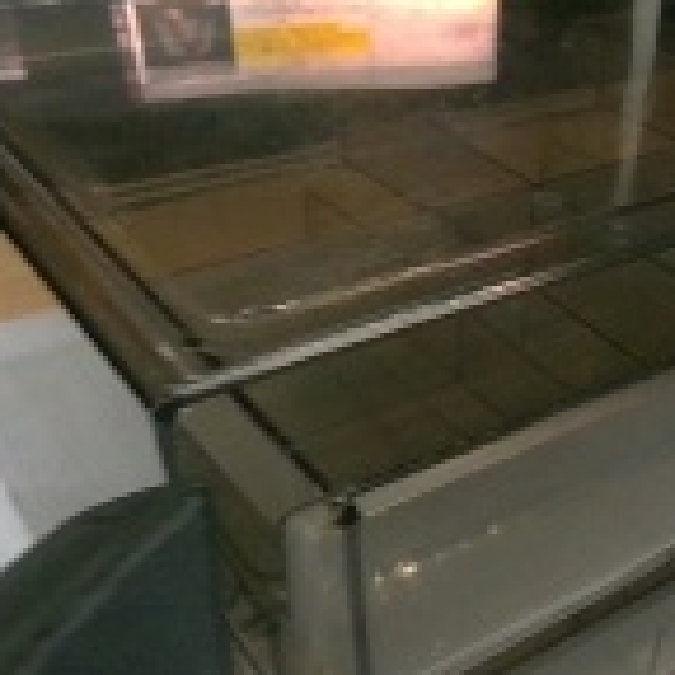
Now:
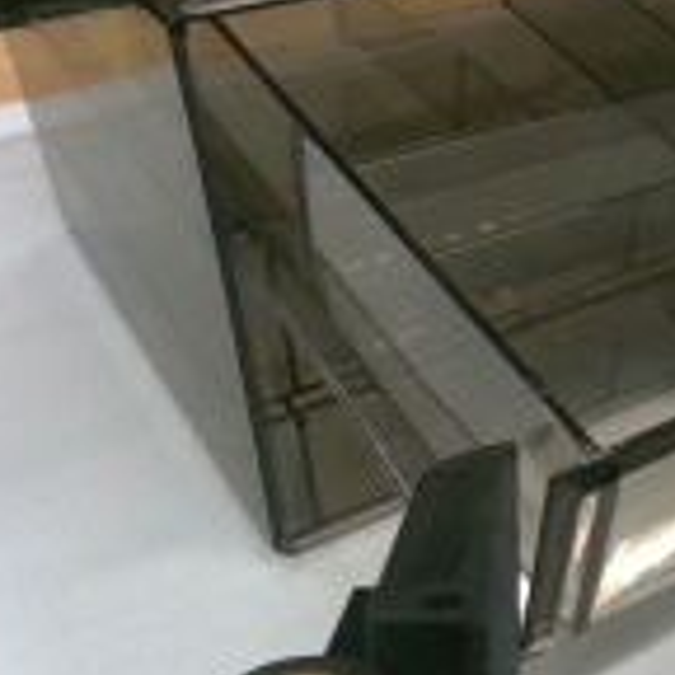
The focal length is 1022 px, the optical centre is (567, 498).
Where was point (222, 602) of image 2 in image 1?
out of view
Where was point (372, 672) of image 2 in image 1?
on the gripper
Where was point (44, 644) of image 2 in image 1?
out of view
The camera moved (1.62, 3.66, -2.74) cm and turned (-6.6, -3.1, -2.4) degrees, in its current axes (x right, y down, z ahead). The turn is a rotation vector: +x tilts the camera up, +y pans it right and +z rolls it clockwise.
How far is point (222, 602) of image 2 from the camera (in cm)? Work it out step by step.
Same point in image 1: out of view, so can't triangulate
Estimated depth ≈ 19.0 cm
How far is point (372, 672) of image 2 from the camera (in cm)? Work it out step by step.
Same point in image 1: it moves with the camera, so can't triangulate
Estimated depth ≈ 7.0 cm
